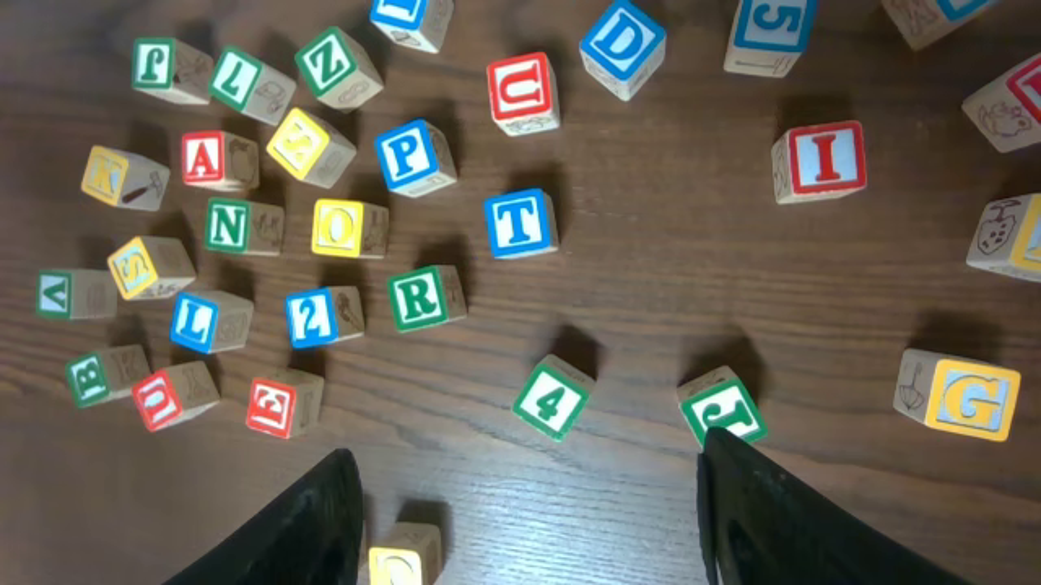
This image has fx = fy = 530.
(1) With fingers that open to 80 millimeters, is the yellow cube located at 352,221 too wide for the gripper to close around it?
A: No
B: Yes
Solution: A: No
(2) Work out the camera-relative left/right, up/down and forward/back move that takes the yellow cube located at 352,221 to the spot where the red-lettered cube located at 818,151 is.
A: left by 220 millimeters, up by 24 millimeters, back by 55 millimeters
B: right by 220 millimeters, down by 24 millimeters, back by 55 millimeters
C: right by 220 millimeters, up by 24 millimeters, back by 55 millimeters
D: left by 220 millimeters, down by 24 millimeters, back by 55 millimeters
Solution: C: right by 220 millimeters, up by 24 millimeters, back by 55 millimeters
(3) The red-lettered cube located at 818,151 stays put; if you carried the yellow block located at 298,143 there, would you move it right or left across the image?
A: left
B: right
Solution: B: right
